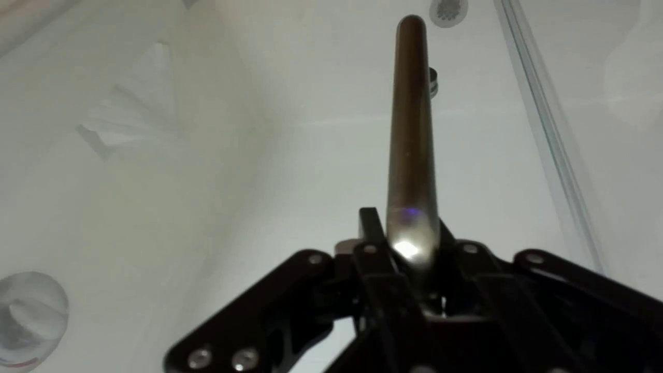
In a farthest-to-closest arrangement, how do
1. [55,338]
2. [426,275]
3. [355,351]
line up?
[55,338] > [426,275] > [355,351]

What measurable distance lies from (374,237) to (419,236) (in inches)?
0.65

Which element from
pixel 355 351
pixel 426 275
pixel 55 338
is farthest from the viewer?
pixel 55 338

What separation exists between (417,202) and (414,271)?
0.080ft

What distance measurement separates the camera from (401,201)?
0.453 ft

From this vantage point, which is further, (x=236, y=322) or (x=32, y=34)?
(x=32, y=34)

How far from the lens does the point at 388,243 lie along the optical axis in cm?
13.4

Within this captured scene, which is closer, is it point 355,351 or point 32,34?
point 355,351

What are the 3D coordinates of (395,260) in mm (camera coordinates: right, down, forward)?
(22, 25, 131)

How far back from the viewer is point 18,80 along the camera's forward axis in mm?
663

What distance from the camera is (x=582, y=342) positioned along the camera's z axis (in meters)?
0.108

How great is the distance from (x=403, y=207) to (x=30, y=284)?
0.780 meters

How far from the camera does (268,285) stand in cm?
10.6

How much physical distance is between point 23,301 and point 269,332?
0.766 m

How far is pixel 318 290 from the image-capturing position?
4.51 inches

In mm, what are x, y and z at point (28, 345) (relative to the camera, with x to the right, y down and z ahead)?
(-521, 270, 653)

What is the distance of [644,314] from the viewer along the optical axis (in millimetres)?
96

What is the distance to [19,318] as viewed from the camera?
630 mm

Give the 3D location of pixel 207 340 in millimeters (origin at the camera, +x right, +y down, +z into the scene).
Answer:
(-29, 35, 88)

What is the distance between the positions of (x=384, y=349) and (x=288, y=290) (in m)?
0.036

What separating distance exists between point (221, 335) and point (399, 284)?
0.046 metres

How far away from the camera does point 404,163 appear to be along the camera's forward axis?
0.149 m
